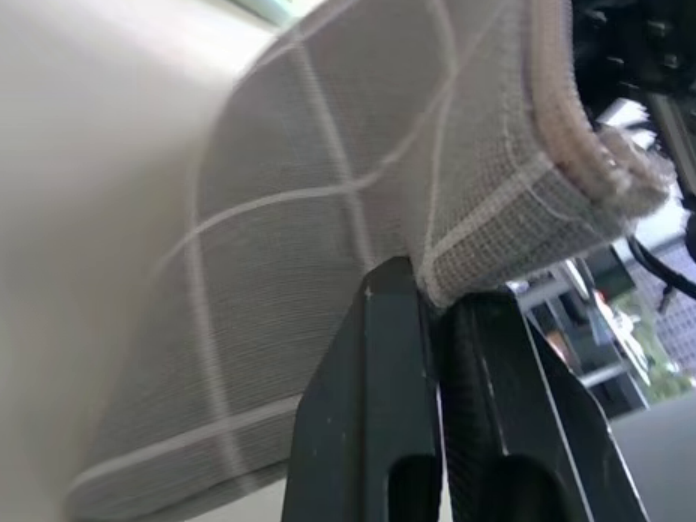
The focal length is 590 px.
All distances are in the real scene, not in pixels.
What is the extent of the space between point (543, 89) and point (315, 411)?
4.5 centimetres

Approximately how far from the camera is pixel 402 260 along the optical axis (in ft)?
0.284

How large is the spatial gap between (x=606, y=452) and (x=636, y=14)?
0.160 m

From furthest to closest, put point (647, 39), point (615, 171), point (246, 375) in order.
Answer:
point (647, 39)
point (246, 375)
point (615, 171)

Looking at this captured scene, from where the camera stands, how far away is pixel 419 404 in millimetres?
63

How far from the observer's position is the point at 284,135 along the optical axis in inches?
5.36

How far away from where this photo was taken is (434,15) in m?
0.116

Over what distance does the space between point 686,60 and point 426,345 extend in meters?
0.161

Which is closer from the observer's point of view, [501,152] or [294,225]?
[501,152]

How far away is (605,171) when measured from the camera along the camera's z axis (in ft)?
0.205

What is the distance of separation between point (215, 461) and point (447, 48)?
86 mm

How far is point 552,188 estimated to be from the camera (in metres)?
0.064

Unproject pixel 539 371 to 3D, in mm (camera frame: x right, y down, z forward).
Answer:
(21, 12, 66)

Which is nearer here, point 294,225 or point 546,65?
point 546,65

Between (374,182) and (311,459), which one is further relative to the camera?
(374,182)

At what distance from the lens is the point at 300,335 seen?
109mm

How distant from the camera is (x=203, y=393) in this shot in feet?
0.360

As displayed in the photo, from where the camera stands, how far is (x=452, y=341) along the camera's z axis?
0.241 feet

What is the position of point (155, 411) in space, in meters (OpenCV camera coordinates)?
(-0.036, 0.028, 0.114)

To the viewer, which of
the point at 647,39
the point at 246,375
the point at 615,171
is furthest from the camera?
the point at 647,39

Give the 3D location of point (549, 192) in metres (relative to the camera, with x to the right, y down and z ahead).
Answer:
(0.022, -0.008, 0.064)

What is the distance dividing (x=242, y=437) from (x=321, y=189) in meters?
0.051
